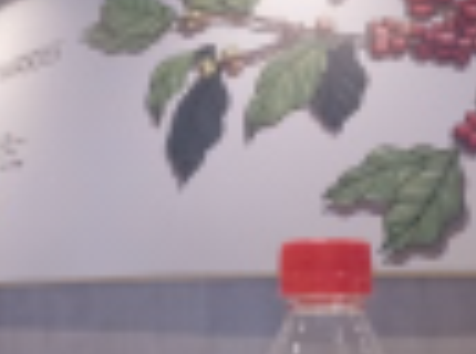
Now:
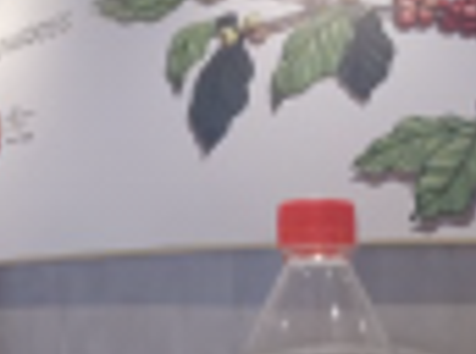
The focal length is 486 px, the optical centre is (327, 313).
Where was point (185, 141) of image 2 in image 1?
[163, 171]
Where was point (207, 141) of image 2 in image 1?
[183, 172]
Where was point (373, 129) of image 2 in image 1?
[345, 160]
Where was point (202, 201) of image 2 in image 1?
[177, 231]
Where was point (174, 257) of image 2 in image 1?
[151, 285]
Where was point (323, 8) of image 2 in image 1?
[299, 39]
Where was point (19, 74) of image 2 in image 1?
[12, 101]
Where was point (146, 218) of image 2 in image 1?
[125, 246]
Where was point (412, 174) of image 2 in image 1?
[383, 205]
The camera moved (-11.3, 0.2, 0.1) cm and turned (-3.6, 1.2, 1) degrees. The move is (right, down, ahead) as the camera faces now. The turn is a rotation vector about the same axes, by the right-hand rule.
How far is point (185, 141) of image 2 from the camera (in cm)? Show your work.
In image 1: (163, 171)
Lens distortion: too large to triangulate
Depth by eye ~ 130.2 cm
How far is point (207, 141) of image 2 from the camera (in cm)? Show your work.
In image 1: (183, 172)
Lens distortion: too large to triangulate
Depth by eye ~ 129.4 cm
